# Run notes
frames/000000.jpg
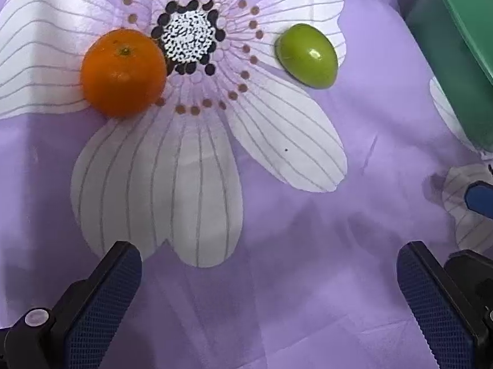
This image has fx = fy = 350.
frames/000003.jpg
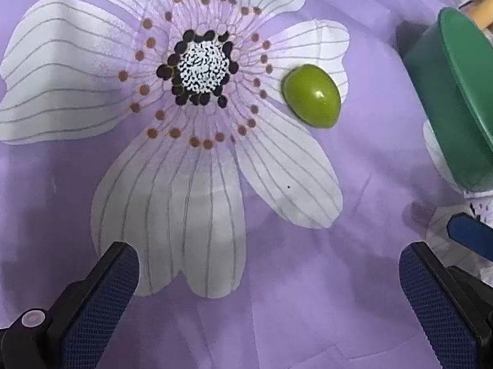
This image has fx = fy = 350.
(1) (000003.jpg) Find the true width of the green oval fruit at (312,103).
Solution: About 4.5 cm, judging by the image.
